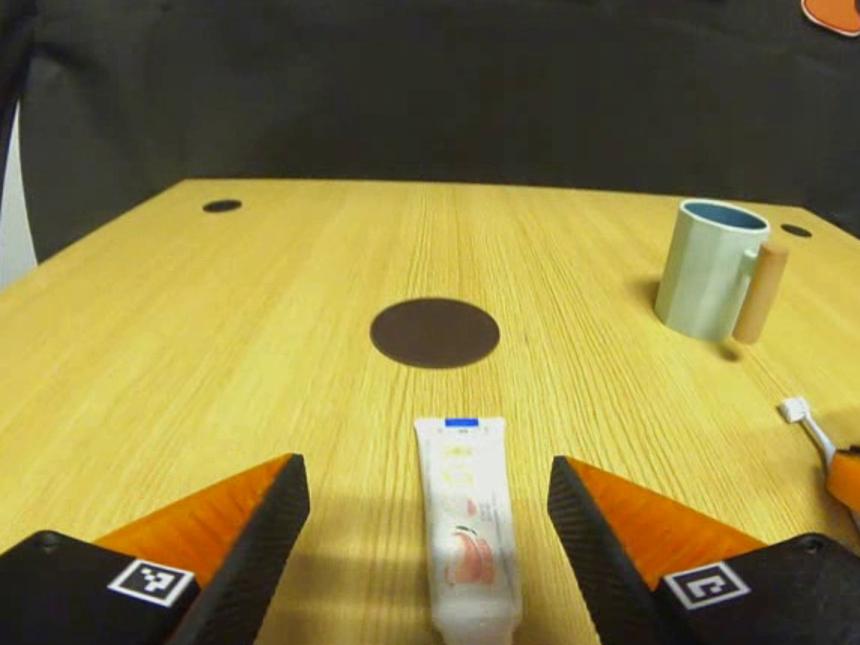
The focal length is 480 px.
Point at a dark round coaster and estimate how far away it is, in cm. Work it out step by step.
Pixel: (427, 331)
Edge pixels: (370, 333), (498, 333)
Span in pixels = 498 − 370 = 128 px
Actual span ≈ 9.6 cm
Depth = focal length × actual span / span in pixels = 480 × 9.6 / 128 = 36.0 cm
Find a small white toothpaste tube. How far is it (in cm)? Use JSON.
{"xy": [462, 439], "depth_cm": 24.7}
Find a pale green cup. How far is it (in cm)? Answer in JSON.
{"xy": [722, 233], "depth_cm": 31.2}
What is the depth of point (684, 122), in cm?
63.2
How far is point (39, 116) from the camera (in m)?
0.514
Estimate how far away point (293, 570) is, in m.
0.165
